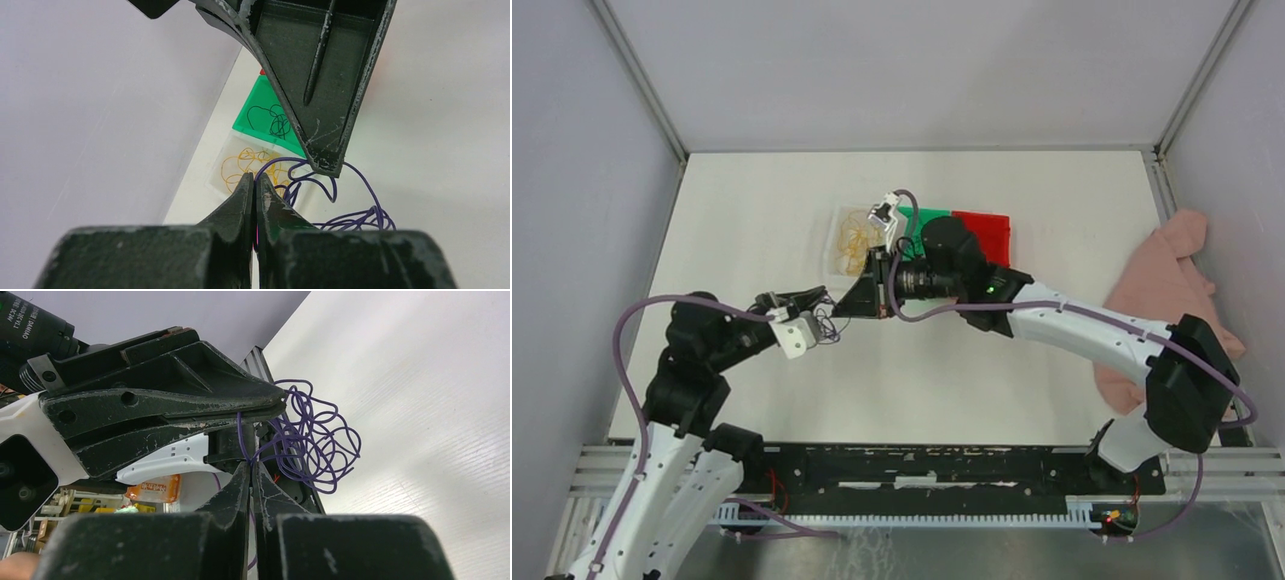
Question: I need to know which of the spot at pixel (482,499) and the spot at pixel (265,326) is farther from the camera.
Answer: The spot at pixel (265,326)

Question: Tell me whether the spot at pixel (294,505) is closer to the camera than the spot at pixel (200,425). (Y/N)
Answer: Y

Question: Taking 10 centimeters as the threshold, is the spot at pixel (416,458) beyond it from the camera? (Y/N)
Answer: Y

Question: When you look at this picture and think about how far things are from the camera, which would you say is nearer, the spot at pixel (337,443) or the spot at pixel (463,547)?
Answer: The spot at pixel (463,547)

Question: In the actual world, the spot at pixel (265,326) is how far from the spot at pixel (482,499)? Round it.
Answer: 53 centimeters

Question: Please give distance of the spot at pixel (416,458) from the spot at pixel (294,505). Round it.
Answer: 29 centimeters

